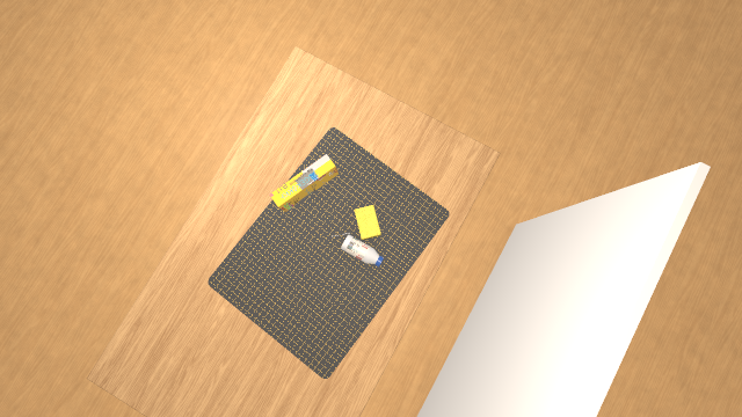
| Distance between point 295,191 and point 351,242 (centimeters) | 21.0 |
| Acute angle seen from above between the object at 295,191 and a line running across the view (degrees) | 36 |
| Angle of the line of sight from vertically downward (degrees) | 9 |
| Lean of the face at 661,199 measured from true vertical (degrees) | 0 |
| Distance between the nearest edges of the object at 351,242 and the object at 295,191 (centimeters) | 16.6 |
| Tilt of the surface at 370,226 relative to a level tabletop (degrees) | 0 |
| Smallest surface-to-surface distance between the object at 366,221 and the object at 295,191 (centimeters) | 12.0 |
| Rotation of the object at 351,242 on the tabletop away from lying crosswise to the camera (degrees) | 30 |
